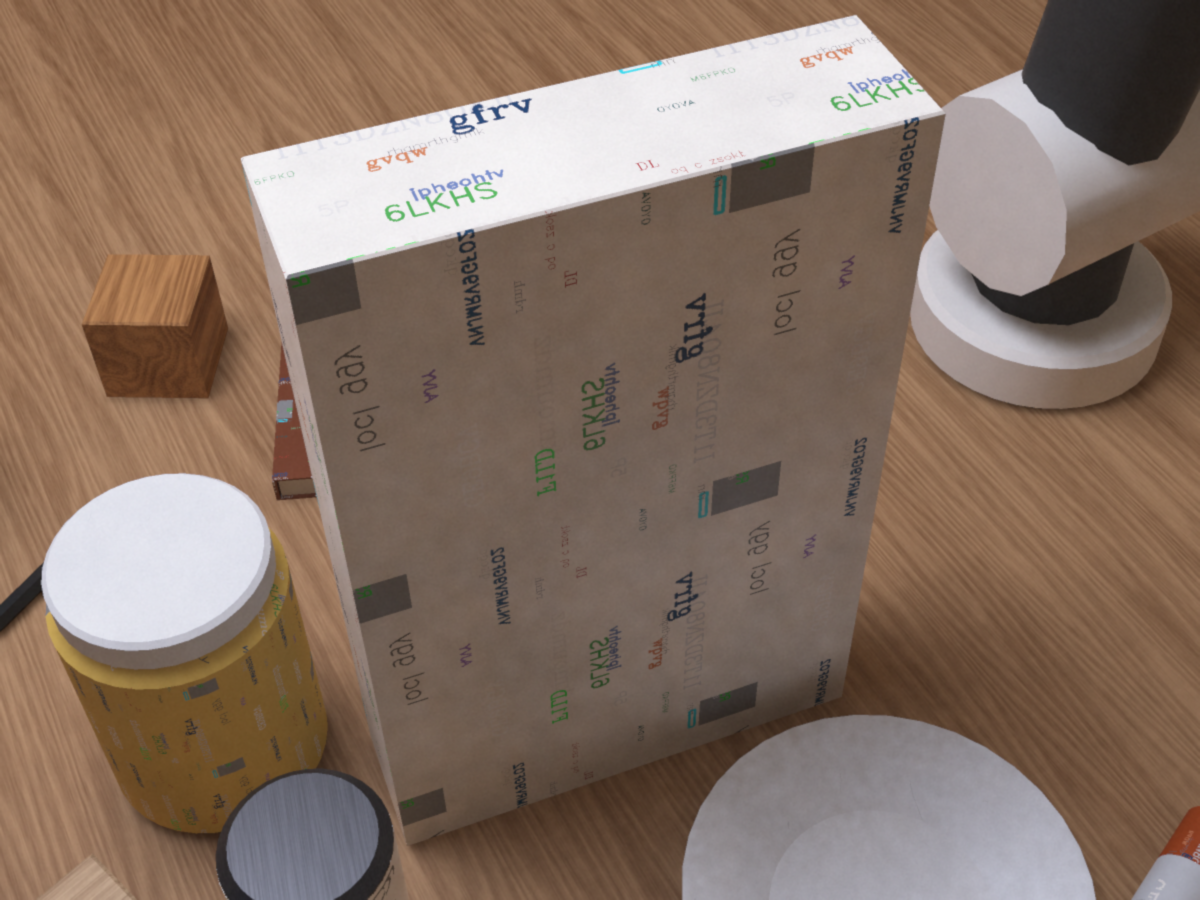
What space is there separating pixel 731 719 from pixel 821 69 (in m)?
0.284

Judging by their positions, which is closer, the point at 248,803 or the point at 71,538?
the point at 248,803

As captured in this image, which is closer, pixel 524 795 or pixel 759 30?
pixel 524 795

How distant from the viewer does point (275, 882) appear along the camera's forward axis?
456mm

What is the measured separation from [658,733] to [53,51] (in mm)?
638

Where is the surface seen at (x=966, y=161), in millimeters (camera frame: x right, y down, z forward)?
(167, -132, 714)

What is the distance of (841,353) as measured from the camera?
1.628 ft

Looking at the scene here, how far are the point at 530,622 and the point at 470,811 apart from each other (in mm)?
113

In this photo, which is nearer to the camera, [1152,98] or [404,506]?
[404,506]

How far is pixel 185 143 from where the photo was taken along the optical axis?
0.923 m

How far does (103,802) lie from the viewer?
0.626 m

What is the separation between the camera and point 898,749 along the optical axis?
61.9 centimetres

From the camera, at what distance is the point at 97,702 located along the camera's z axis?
0.553 meters

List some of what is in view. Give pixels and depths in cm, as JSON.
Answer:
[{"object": "block", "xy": [156, 326], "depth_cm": 74.2}, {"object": "box", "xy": [601, 401], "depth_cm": 47.0}]

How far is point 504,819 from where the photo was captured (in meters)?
0.618

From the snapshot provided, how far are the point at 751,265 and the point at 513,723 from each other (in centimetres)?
21.2

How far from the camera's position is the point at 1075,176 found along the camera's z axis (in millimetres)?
670

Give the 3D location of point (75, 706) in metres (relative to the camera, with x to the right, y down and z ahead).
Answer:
(-0.220, 0.108, 0.657)
